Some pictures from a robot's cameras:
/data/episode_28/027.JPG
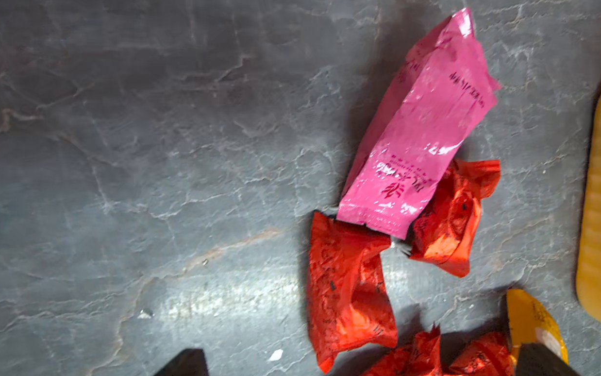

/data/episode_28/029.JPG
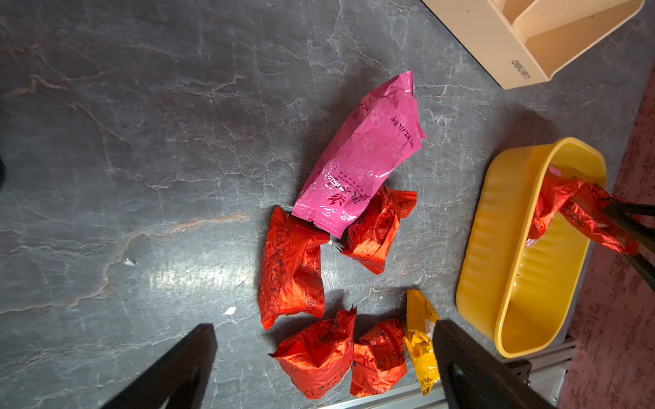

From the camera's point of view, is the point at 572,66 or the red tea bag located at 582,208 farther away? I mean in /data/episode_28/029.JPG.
the point at 572,66
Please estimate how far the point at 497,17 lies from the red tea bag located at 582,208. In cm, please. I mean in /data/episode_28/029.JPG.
about 19.7 centimetres
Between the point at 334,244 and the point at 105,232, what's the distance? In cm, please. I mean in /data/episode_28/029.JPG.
about 17.2 centimetres
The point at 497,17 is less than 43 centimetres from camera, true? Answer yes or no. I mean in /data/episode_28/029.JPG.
yes
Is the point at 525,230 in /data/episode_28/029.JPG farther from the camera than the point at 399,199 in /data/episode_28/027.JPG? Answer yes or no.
yes
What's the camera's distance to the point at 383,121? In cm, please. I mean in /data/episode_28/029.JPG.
about 16.9 centimetres
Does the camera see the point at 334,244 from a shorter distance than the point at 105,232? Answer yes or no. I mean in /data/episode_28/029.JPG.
no
